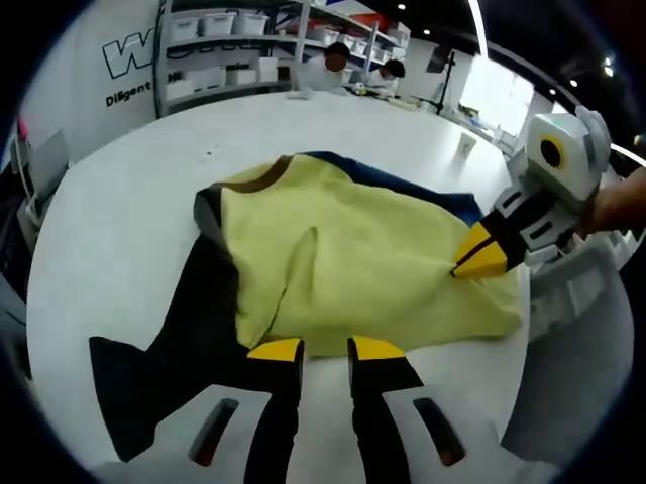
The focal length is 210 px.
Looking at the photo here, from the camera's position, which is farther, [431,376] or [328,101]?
[328,101]

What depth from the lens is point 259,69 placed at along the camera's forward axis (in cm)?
166.0

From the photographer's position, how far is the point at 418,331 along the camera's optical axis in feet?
0.515

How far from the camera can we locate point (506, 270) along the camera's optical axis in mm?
125

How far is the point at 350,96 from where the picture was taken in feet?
3.649

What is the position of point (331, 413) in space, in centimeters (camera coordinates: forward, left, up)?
(11.4, -0.3, -12.1)

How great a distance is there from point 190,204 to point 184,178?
0.079 m

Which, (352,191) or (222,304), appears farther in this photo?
(352,191)

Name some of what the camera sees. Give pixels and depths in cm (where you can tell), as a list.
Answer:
- garment (353, 262): 16.9 cm
- white table (111, 212)
- dark sleeve (177, 338): 12.1 cm
- blue sleeve (404, 187): 28.9 cm

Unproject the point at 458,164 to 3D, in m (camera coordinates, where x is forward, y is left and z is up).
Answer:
(0.519, -0.390, 0.227)

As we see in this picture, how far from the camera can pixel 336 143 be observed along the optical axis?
0.432m

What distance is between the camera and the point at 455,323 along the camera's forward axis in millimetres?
163

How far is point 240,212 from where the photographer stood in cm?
22.2

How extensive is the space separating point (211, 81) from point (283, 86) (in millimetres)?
1100

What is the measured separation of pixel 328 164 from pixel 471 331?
0.909 ft

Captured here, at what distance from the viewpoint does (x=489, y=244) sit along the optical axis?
140mm

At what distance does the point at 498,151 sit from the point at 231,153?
5.619ft

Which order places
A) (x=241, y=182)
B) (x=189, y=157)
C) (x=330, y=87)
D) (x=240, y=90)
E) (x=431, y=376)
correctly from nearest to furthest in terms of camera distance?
(x=431, y=376) < (x=241, y=182) < (x=189, y=157) < (x=330, y=87) < (x=240, y=90)
